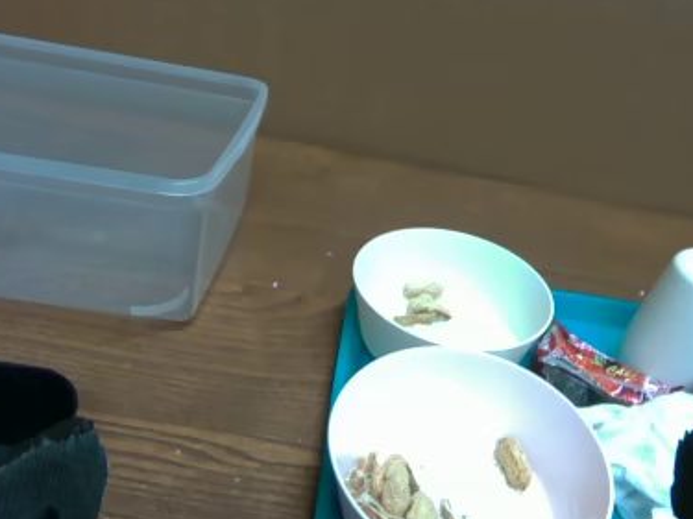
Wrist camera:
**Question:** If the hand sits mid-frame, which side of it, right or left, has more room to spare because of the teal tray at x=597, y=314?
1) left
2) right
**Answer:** 1

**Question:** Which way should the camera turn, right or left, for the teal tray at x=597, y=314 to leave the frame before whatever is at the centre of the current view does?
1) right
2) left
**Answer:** 2

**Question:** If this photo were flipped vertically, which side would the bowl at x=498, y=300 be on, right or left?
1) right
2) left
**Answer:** 1

